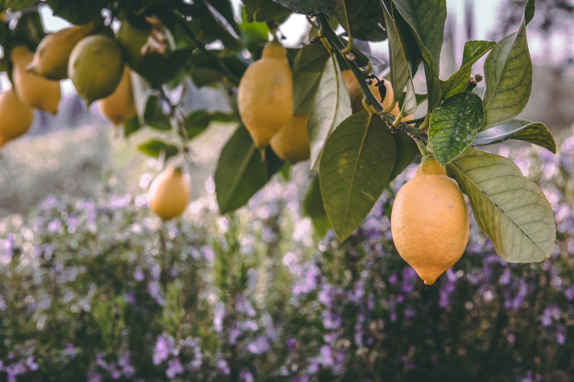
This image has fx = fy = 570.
Measured across, the pale underside of leaf at 506,206 comes to 48 mm.
Tip to tip, the green leaf at 354,169 measures about 109 mm.
The ripe yellow lemon at 430,221 is approximately 56 mm in width.
For the green leaf at 354,169, the width is 59 mm.
The ripe yellow lemon at 430,221 is at a depth of 406 mm.
The true length of the pale underside of leaf at 506,206, not its pixel size, is 91 mm.
Of the pair the pale underside of leaf at 506,206 and the green leaf at 354,169, the one farther out is the green leaf.
